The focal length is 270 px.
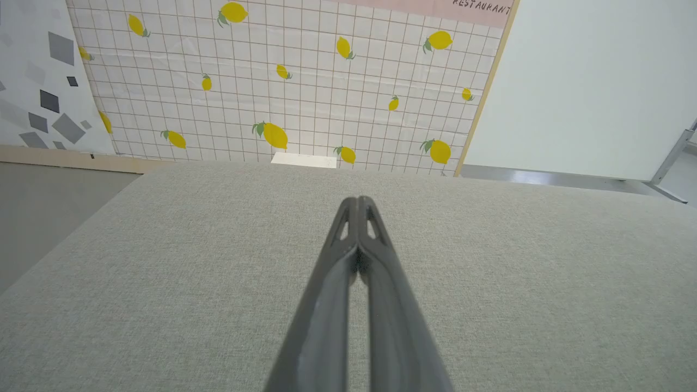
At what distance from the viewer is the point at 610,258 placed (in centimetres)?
31.2

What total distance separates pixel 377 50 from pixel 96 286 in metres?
0.820

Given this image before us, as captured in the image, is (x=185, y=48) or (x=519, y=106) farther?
(x=519, y=106)

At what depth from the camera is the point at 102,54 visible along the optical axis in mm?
773

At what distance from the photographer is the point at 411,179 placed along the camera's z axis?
44.4 cm

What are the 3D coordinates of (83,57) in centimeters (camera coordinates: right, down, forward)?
(-80.2, -39.2, 77.2)

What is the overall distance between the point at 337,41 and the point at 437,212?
0.642 m

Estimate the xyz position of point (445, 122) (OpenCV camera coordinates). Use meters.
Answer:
(0.342, -0.221, 0.922)

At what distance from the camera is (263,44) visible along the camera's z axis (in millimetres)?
779

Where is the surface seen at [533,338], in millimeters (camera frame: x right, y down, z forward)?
(158, 129, 218)

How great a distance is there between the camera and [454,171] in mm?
1022

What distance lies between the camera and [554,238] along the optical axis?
335mm

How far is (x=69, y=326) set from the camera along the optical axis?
0.196 m

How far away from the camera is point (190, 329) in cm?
20.3

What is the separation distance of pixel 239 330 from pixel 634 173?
1859mm

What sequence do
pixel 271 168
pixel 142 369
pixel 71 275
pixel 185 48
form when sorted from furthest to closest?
pixel 185 48, pixel 271 168, pixel 71 275, pixel 142 369

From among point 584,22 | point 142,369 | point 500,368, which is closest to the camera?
point 142,369

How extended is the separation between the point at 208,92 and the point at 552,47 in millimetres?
1234

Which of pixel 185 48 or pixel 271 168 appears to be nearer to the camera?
pixel 271 168

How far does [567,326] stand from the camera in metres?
0.230

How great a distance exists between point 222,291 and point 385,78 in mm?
783

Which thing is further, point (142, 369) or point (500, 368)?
point (500, 368)

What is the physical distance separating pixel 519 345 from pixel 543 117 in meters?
1.203
